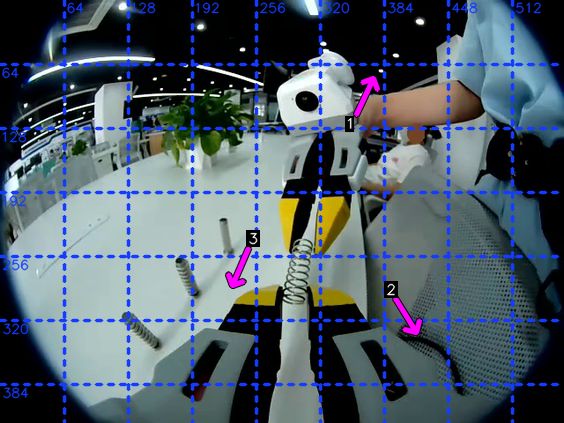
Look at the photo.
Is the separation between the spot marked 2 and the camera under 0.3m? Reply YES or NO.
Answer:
YES.
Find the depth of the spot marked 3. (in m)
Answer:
Approximately 0.214m.
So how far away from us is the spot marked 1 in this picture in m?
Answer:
Approximately 4.188m.
